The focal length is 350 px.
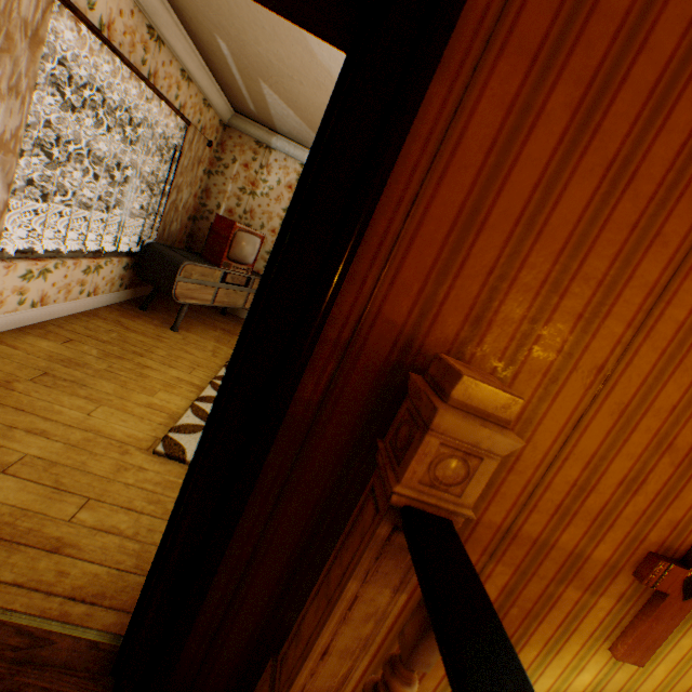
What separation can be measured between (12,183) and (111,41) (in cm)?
154

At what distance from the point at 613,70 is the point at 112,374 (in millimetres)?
3657

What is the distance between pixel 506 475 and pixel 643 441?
19.1 inches

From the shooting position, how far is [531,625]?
1.37m

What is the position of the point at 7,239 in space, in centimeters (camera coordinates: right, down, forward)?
(-269, -85, 275)

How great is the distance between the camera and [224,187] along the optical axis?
6.04 m

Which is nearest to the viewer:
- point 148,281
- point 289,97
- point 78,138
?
point 78,138

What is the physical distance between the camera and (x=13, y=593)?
1392 mm

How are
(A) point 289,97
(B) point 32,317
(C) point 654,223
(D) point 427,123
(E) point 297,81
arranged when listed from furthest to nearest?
(A) point 289,97
(E) point 297,81
(B) point 32,317
(C) point 654,223
(D) point 427,123

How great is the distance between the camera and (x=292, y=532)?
1.17 m

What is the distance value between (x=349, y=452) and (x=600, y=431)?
84 centimetres

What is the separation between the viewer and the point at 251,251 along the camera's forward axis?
203 inches

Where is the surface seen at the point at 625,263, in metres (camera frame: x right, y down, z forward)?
(0.82, -0.24, 1.01)

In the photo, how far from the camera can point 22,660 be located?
1.23 metres

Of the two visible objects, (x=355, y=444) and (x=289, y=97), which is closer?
(x=355, y=444)

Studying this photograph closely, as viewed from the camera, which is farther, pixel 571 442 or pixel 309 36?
pixel 309 36

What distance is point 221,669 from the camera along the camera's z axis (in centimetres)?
131

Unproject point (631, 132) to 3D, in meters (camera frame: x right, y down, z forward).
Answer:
(0.76, -0.57, 0.92)

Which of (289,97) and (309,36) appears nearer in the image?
(309,36)

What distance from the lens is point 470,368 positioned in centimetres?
91

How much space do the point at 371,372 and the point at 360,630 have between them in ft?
2.33

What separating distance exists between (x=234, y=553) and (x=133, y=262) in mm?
4681

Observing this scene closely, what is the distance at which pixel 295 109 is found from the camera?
4.39 meters
